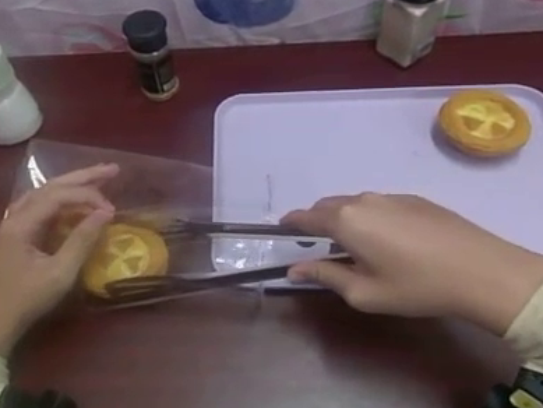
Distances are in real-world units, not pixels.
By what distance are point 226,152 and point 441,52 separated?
25.7 cm

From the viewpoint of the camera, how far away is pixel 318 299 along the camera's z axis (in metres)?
0.543

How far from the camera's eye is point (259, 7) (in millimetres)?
639

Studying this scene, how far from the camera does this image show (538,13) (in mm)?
673

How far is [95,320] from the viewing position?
52.5 cm

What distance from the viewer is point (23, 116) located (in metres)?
0.597

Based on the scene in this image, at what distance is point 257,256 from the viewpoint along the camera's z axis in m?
0.548

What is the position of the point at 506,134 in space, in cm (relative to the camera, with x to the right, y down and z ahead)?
(19.6, -6.6, 59.0)

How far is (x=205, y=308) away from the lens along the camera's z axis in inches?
21.04

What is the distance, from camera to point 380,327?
0.536m

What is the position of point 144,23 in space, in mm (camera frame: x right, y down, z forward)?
(-111, -176, 563)

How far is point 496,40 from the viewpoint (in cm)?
69.3

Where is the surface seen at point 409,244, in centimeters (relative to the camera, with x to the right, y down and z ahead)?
(7.8, 2.5, 40.5)
